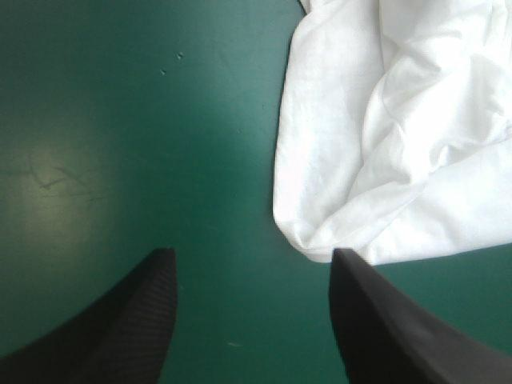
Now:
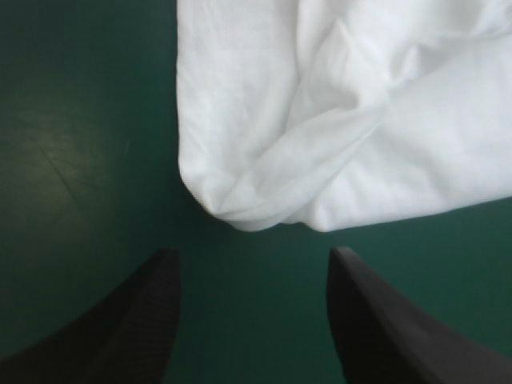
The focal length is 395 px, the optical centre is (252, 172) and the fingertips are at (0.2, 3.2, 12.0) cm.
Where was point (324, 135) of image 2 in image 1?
[384, 199]
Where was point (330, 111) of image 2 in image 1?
[389, 183]
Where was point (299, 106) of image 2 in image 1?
[364, 177]
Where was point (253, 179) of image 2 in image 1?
[332, 225]
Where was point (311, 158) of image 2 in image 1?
[374, 214]
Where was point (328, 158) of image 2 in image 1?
[385, 214]
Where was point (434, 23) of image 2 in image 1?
[459, 132]
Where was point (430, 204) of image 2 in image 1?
[445, 248]
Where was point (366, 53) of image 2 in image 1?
[415, 147]
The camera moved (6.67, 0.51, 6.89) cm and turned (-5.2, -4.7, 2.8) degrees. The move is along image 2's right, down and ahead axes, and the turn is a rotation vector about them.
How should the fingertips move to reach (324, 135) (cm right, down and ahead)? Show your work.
Match in image 1: (384, 199)
Lens distortion: small
Corrected for the turn = (384, 199) rotated by (5.2, 4.7, -2.8) degrees = (421, 156)
Shift in x = 421 - 324 = 97 px
Pixels from centre = 421 - 252 = 169 px
Depth = (focal length * move right - pixels from centre * move ahead) / shift = (395 * 6.67 - 169 * 6.89) / 97 = (2634.65 - 1164.41) / 97 = 1470.24 / 97 = 15.2 cm
Right of the camera = (x - centre x) * depth / focal length = (324 - 252) * 15.2 / 395 = 2.8 cm
Down from the camera = (y - centre y) * depth / focal length = (135 - 172) * 15.2 / 395 = -1.4 cm
From the fingertips = (right, down, depth) - fingertips = (2.8, -1.4, 15.2) - (0.2, 3.2, 12.0) = (2.6, -4.6, 3.2) cm
Would closing now pinch that exact spot? no
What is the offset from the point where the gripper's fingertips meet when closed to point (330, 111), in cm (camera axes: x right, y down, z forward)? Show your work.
Match in image 1: (389, 183)
Lens distortion: small
Corrected for the turn = (389, 183) rotated by (5.2, 4.7, -2.8) degrees = (426, 139)
Shift in x = 426 - 330 = 96 px
Pixels from centre = 426 - 252 = 174 px
Depth = (focal length * move right - pixels from centre * move ahead) / shift = (395 * 6.67 - 174 * 6.89) / 96 = (2634.65 - 1198.86) / 96 = 1435.79 / 96 = 15.0 cm
Right of the camera = (x - centre x) * depth / focal length = (330 - 252) * 15.0 / 395 = 3.0 cm
Down from the camera = (y - centre y) * depth / focal length = (111 - 172) * 15.0 / 395 = -2.3 cm
From the fingertips = (right, down, depth) - fingertips = (3.0, -2.3, 15.0) - (0.2, 3.2, 12.0) = (2.8, -5.5, 3.0) cm
Would closing now pinch that exact spot? no
